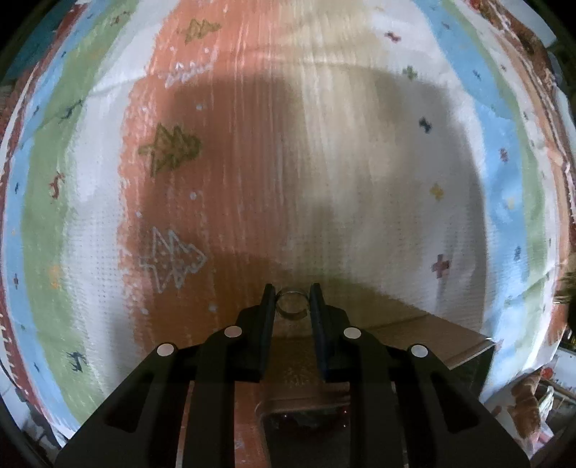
Along the viewing direction, how far away is the spot at (377, 251)? Measure in m. A rough figure will do. Use a full sentence.
Answer:
The depth of the spot at (377, 251) is 0.14 m.
Depth reading at the spot at (214, 309)? Measure in m. A rough figure will do. Use a full sentence.
Answer:
The depth of the spot at (214, 309) is 0.12 m.
Calculate the distance from the spot at (377, 251) to the spot at (192, 205). Measure in m. A rough figure will do. Use a full sentence.
Answer:
The segment joining the spot at (377, 251) and the spot at (192, 205) has a length of 0.12 m.
Give the depth of the spot at (167, 77) relative to the camera. Measure in m. A rough figure will do. Use a full sentence.
Answer:
The spot at (167, 77) appears at a camera distance of 0.11 m.
